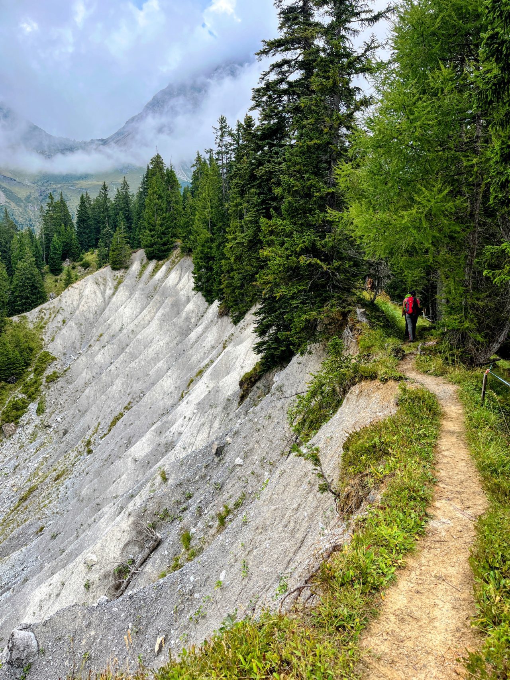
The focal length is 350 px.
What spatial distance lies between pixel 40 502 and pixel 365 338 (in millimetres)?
37766

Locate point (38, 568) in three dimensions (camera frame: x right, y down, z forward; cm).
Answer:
(-1610, 1700, 2577)

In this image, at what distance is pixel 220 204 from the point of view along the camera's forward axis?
154ft

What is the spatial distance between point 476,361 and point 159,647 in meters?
11.9

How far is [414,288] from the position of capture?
47.2ft

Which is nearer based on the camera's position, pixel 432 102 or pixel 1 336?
pixel 432 102

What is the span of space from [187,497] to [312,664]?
17.1 metres

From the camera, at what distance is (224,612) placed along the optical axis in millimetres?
7359

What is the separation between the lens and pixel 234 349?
29953 mm

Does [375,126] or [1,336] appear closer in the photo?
[375,126]

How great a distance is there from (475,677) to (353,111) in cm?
1694

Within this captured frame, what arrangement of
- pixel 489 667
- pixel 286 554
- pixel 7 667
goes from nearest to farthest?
pixel 489 667 < pixel 286 554 < pixel 7 667

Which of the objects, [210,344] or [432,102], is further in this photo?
[210,344]

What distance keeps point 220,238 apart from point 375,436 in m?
39.9

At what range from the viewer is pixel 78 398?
50.3 metres

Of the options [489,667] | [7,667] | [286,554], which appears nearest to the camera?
[489,667]

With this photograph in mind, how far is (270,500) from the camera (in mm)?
10047

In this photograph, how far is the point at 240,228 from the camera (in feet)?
98.4

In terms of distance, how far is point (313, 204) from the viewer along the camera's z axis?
48.4ft

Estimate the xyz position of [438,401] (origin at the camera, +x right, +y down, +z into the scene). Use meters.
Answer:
(4.41, 1.47, 8.32)

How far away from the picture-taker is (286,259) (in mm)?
14680

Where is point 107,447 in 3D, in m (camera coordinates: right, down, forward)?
(-15.12, 11.06, 35.50)

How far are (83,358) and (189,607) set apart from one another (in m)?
53.5
